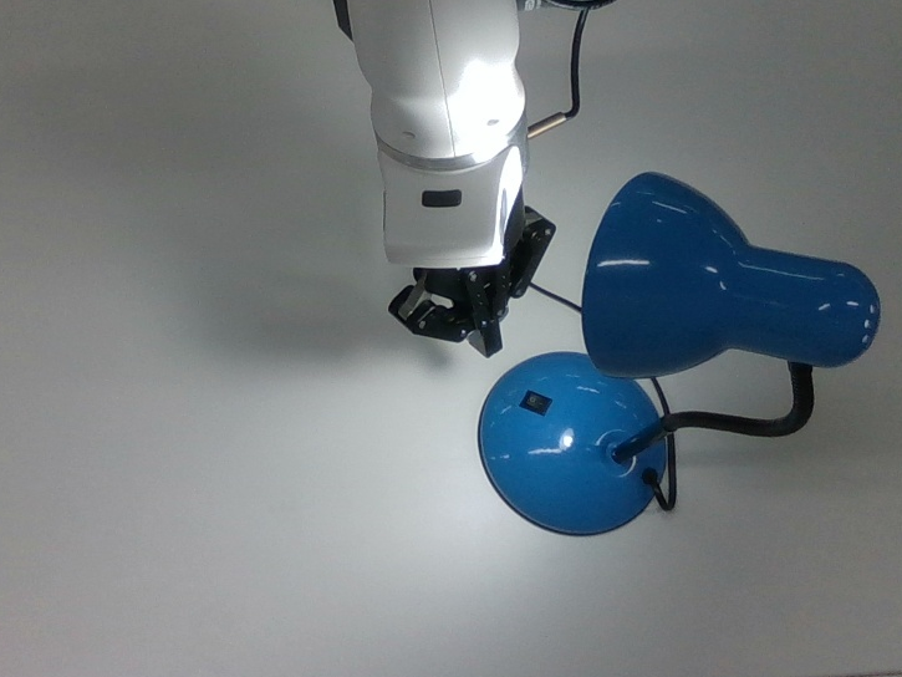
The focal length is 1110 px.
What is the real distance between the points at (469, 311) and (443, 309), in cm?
2.2
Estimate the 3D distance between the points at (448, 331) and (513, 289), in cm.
5.7
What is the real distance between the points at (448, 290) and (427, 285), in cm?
1.9
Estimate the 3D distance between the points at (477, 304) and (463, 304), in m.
0.01
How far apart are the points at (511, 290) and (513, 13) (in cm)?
24.2
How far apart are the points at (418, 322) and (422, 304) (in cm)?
1.4
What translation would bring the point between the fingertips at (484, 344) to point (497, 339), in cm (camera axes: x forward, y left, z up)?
-1.5, -0.7, 0.5
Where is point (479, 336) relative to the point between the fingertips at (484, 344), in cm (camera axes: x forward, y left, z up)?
-2.2, 0.6, 0.7
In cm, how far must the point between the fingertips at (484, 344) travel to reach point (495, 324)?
3.2
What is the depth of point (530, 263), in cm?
75.2
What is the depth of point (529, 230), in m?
0.74
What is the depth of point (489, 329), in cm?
77.1
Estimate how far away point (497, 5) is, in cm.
54.8
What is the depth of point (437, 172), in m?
0.61
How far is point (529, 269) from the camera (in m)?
0.75
